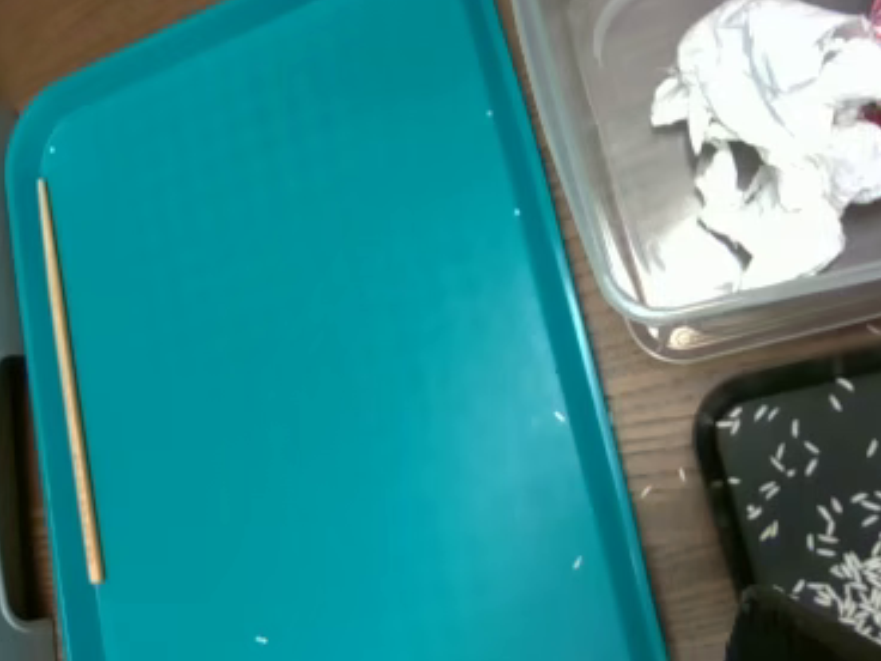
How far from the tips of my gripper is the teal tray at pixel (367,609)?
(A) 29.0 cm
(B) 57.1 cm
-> A
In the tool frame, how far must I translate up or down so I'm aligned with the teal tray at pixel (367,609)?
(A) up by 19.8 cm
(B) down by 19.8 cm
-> B
